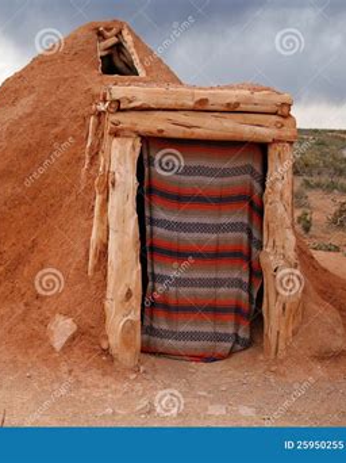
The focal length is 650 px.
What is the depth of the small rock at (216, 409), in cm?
482.0
